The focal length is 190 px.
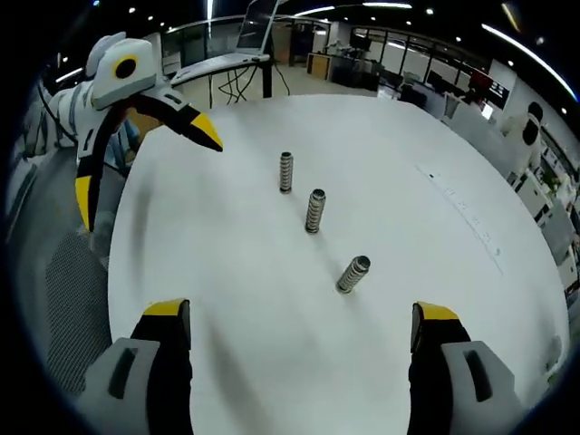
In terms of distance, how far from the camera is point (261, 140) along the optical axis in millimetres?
343

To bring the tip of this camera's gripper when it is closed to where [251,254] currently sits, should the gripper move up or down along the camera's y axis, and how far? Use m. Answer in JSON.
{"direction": "up", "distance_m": 0.027}

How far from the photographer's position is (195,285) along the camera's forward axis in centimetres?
17.1

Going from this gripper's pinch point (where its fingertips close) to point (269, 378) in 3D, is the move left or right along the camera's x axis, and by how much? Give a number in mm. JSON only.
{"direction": "left", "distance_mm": 28}

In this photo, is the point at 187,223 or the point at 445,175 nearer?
the point at 187,223

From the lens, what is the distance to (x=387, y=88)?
3.643m

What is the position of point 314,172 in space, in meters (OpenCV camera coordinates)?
(0.025, -0.075, 0.289)

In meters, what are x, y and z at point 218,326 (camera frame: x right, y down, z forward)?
(-0.073, 0.098, 0.149)

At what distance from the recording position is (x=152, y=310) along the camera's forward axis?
0.061 metres

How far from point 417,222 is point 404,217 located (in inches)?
0.90

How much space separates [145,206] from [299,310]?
0.269 m

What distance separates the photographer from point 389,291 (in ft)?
0.590

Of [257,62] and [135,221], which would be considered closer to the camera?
[135,221]

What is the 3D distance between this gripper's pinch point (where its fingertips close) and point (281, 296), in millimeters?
53

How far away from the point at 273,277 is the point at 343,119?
440 mm

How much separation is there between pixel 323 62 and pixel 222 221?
520.5 centimetres

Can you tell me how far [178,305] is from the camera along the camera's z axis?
0.071m

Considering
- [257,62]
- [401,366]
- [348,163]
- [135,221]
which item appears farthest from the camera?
[257,62]

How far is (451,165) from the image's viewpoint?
0.376 meters

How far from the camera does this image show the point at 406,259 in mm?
204

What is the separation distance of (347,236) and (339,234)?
0.033 feet

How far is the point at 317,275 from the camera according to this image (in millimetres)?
190

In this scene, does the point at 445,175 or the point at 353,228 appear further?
the point at 445,175

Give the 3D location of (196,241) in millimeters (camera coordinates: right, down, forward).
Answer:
(-119, 24, 202)

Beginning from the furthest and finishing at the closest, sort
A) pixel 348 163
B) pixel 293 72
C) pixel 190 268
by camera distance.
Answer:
pixel 293 72 → pixel 348 163 → pixel 190 268

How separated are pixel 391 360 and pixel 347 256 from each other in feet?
0.409

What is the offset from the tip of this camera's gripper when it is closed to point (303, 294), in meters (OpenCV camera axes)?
(0.001, 0.009, 0.051)
